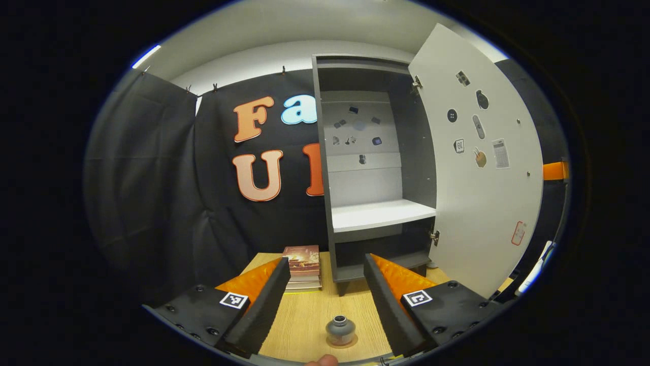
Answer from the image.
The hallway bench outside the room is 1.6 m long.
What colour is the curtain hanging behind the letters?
Black

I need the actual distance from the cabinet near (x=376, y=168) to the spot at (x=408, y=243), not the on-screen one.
Roughly 39.7 centimeters.

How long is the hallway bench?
1.6 m

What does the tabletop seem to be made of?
Light-coloured wood

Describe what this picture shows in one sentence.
A fisheye view from a gripper shows an open dark cabinet with stickers on its door, standing on a wooden surface near a small round pot and some books, with large letters on a black curtain behind.

